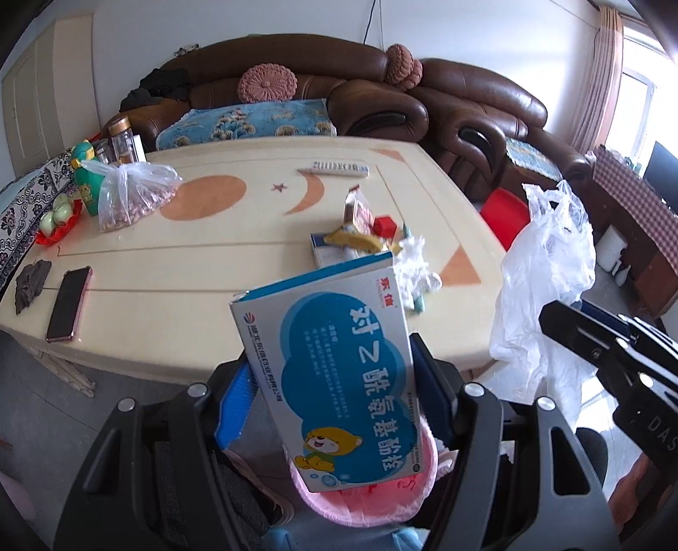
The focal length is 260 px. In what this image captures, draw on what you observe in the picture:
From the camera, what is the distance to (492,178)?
54.98 inches

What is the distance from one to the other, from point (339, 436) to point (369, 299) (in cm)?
5.9

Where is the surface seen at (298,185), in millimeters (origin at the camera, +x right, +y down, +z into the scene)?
(-92, -204, 567)

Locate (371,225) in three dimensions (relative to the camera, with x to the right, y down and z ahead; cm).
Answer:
(5.7, -8.7, 45.4)

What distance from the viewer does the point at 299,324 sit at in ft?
0.295

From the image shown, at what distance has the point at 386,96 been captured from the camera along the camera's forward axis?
104.8cm

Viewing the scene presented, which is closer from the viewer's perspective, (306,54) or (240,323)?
(240,323)

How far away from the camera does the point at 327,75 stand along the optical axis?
1.401 metres

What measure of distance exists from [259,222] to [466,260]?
0.387m

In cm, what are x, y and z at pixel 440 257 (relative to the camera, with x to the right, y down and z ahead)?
(17.8, -3.1, 44.0)

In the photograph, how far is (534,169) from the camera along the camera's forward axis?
49.43 inches

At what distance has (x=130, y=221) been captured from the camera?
17.16 inches

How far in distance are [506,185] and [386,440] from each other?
1764 millimetres

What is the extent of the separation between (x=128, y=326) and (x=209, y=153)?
0.622 metres

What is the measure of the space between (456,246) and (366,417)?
0.445m

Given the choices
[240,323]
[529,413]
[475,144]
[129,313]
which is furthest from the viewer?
[475,144]

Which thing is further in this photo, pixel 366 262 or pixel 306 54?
pixel 306 54

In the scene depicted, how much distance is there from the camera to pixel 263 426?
0.629 meters

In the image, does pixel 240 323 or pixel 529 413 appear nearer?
pixel 529 413

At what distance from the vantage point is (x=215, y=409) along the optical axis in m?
0.068

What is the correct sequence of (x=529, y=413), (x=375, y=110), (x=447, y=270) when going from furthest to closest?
(x=375, y=110), (x=447, y=270), (x=529, y=413)

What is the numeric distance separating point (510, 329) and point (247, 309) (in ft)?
0.405

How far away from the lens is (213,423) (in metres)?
0.063
